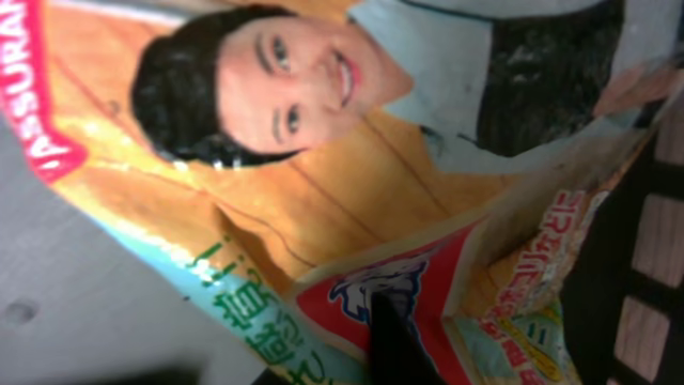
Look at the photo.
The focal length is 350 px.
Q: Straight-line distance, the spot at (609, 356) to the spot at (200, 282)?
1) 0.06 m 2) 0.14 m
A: 2
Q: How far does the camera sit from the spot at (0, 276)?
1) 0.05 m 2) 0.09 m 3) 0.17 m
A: 2
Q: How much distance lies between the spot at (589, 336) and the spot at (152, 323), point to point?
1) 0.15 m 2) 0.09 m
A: 1
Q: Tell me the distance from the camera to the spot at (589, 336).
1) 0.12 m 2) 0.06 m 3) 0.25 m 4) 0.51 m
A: 1
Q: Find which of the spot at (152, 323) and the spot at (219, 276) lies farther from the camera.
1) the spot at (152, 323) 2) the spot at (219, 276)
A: 1
